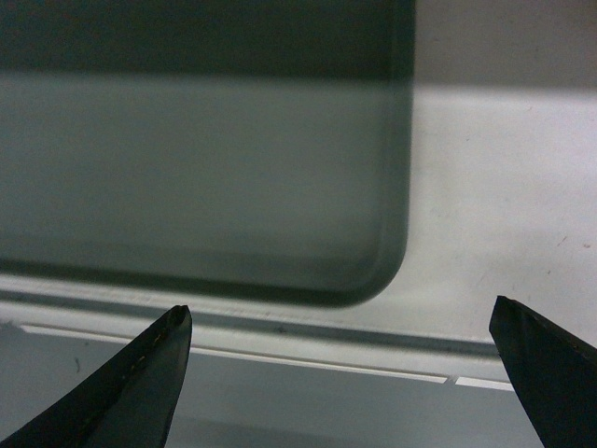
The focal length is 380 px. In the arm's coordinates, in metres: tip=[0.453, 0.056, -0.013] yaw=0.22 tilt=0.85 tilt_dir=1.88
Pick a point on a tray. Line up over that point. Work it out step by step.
Tray: at (201, 159)
Spot straight below the gripper: (342, 334)
Gap right in the image ≈ -0.074 m
Gap up in the image ≈ 0.090 m
Image right, in the arm's axes = (cos(yaw), sin(yaw)) = (cos(0.22), sin(0.22)) = (0.976, 0.218)
Image up, in the arm's axes = (-sin(yaw), cos(yaw)) = (-0.218, 0.976)
Move = gap right * image right + gap up * image up = -0.074 * (0.976, 0.218) + 0.090 * (-0.218, 0.976) = (-0.092, 0.072) m
Target = tip + move = (0.453, 0.056) + (-0.092, 0.072) = (0.361, 0.128) m
Length of the move = sqrt((-0.092)^2 + 0.072^2) = 0.117 m
Lined up to begin with (within 0.02 m)? 0.117 >= 0.02, so no
